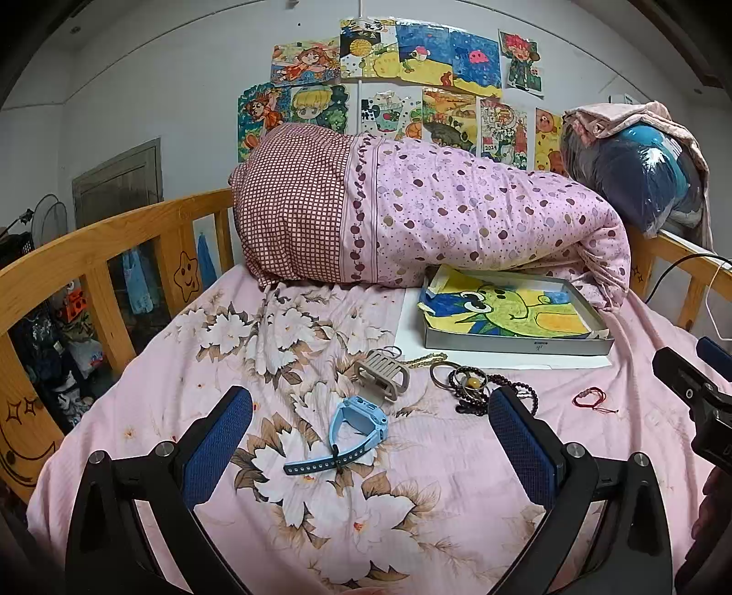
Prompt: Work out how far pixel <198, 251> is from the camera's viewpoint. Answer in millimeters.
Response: I'd say 1185 mm.

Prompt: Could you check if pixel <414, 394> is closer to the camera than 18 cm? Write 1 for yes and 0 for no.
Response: 0

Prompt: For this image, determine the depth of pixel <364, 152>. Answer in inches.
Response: It's 21.8 in away.

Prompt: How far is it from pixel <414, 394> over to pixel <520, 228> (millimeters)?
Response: I get 377 mm.

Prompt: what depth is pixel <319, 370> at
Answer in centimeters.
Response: It's about 34.6 cm away.

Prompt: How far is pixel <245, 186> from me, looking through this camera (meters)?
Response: 0.537 m.

